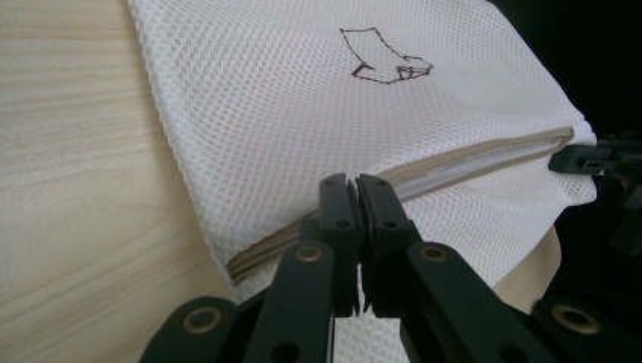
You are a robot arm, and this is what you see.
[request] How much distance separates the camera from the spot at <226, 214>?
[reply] About 12.5 cm
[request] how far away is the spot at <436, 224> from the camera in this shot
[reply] About 18.5 cm
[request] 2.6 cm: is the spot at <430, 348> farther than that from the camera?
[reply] Yep
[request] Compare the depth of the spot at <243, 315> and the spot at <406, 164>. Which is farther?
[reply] The spot at <406, 164>
